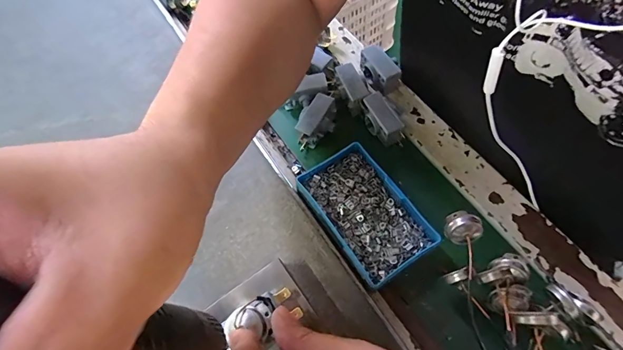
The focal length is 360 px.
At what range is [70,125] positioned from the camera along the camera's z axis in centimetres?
36.7

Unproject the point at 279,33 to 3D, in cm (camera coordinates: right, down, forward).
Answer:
(-2.0, -8.8, 22.7)

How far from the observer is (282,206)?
307 millimetres

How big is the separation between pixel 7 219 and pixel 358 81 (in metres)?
0.32

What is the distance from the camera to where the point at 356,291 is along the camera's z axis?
27.7cm

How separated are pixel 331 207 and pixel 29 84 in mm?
361

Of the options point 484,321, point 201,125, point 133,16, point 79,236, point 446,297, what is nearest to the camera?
point 79,236

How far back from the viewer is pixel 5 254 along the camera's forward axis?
0.07 metres

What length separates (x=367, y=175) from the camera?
13.03 inches

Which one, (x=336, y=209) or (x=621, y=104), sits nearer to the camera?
(x=621, y=104)

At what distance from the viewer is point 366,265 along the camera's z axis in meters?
0.30

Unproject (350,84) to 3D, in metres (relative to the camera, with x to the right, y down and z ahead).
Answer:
(0.039, -0.090, 0.360)

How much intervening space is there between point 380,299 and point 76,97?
14.32 inches

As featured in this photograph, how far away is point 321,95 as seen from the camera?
0.36 meters

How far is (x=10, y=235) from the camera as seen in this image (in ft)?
0.25

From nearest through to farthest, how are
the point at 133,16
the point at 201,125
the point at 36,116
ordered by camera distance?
the point at 201,125
the point at 36,116
the point at 133,16

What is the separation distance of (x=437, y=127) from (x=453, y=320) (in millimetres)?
178

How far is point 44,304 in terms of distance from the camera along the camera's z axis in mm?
68

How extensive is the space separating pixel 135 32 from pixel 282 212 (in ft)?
0.93

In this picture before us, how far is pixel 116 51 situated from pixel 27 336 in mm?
416

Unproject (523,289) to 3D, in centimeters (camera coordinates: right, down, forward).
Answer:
(15.7, 8.4, 26.8)

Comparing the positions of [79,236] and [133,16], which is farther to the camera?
[133,16]

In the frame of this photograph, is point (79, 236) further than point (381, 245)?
No
